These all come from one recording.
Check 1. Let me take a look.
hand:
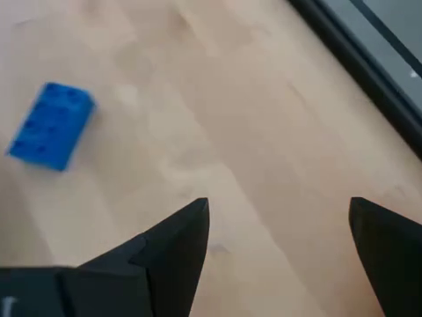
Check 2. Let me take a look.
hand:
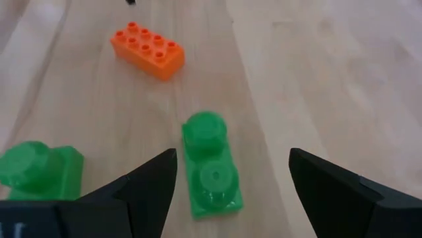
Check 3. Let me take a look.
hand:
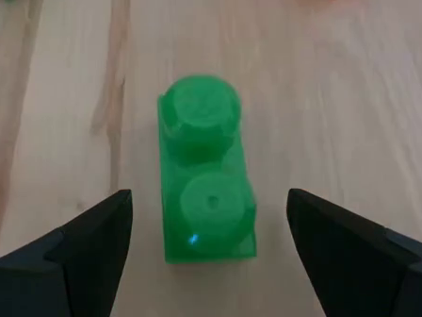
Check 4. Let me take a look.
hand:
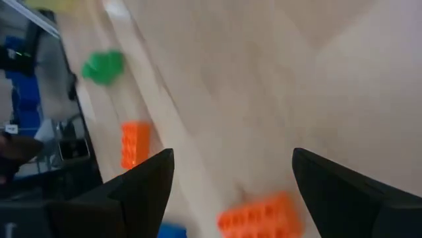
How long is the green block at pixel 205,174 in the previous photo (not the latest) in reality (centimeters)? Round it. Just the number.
6

